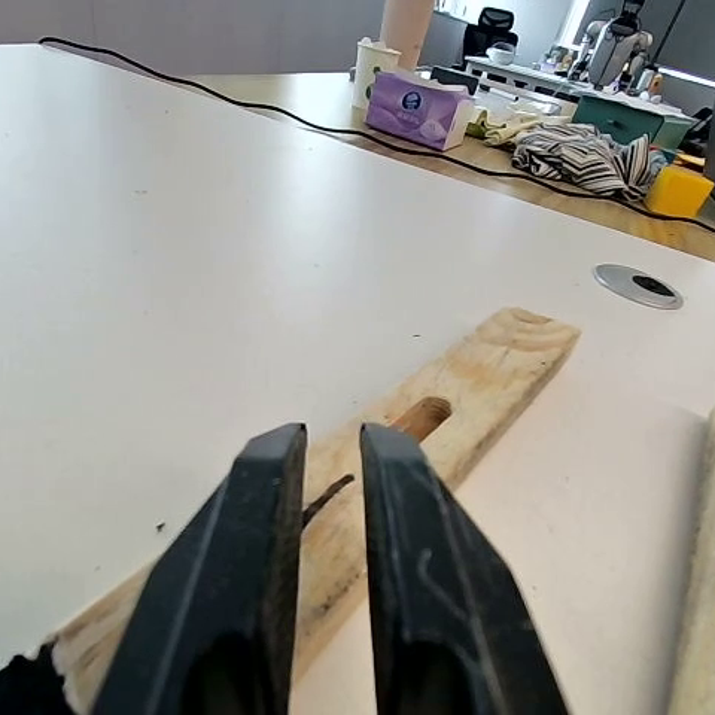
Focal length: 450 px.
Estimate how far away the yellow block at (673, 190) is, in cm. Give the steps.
Real size ≈ 6.2 cm
Opposite edges: (655, 180), (702, 206)
Apparent size = √((702 - 655)² + (206 - 180)²) = 54 px
Distance from the camera = focal length · real size / apparent size = 450 · 6.2 / 54 = 51.7 cm
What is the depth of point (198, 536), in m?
0.064
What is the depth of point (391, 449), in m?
0.080
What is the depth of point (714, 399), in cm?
21.7
